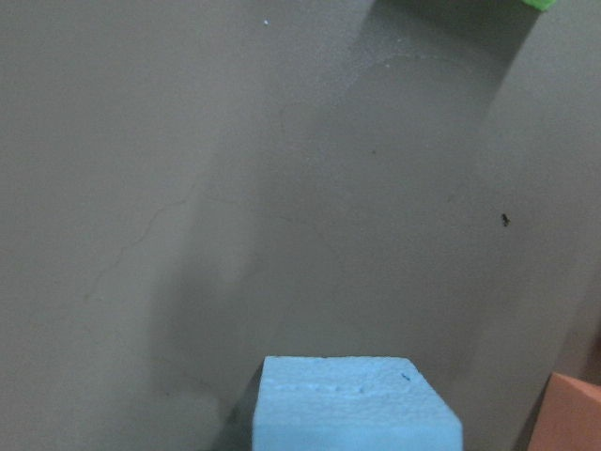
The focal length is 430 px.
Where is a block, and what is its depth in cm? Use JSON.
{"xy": [317, 403], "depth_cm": 13.0}
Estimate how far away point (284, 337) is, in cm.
17.7
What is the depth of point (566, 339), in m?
0.18
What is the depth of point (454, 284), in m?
0.18
